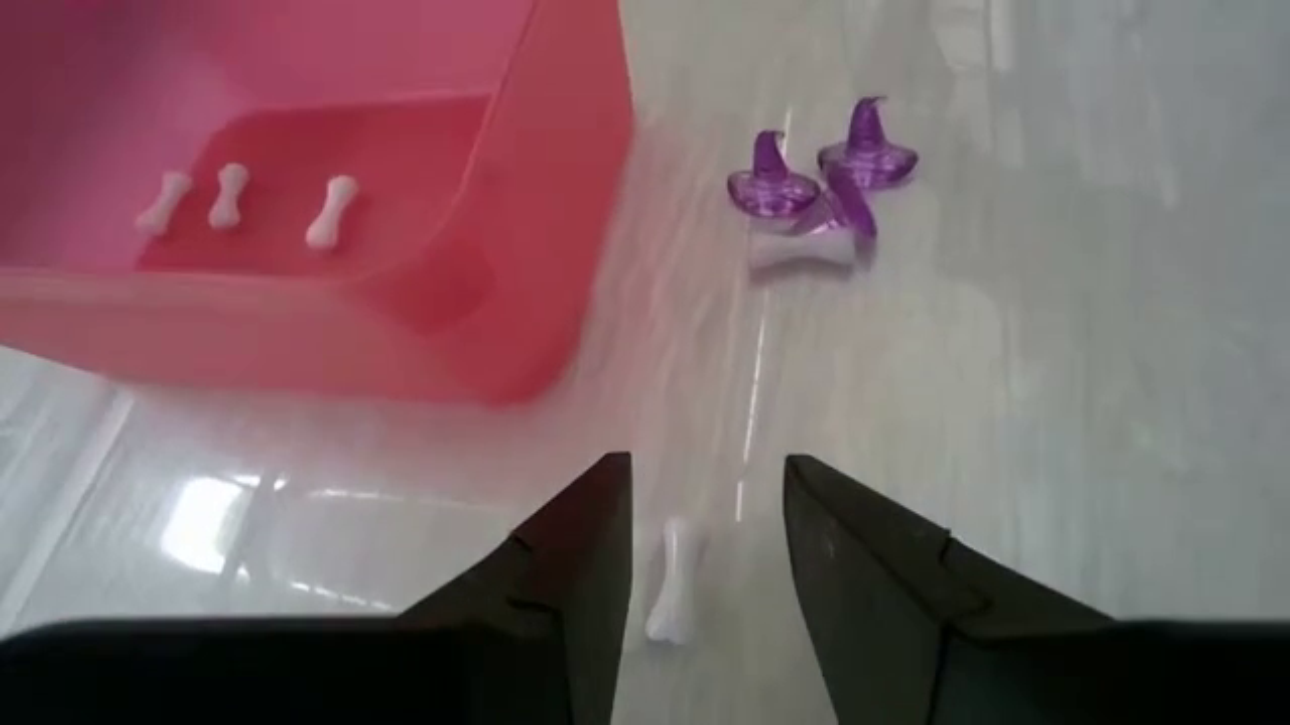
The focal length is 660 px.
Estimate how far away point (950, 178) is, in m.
0.16
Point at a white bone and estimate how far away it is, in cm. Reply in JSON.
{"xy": [672, 581], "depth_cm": 13.3}
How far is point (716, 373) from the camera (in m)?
0.15
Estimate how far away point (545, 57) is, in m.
0.13
